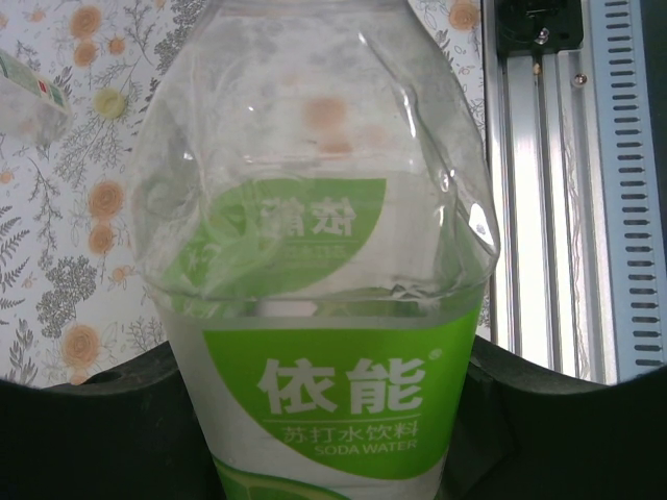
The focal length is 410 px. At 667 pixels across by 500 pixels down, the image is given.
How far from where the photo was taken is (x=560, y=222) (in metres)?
0.34

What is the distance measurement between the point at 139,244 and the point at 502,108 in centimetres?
36.1

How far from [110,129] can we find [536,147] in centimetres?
41.9

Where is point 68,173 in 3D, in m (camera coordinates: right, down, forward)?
(-0.277, -0.082, 0.428)

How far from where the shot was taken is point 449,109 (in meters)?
0.36

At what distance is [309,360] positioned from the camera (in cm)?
6.4

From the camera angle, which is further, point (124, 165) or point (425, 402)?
point (124, 165)

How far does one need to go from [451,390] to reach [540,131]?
1.140 feet

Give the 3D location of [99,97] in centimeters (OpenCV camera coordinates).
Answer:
(-24.9, -16.6, 43.7)

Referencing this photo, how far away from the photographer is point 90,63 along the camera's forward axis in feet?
1.47

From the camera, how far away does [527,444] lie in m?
0.06

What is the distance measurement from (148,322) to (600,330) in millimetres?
391

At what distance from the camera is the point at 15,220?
0.43m

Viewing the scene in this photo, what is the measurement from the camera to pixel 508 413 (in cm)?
6.4

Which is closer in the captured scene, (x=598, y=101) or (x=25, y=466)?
(x=25, y=466)

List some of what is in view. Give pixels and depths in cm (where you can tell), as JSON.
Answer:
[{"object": "green-and-white label", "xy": [336, 394], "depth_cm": 6.6}, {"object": "green label", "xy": [328, 260]}]

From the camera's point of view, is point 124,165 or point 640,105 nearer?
point 640,105

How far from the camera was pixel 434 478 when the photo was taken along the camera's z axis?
0.275 feet
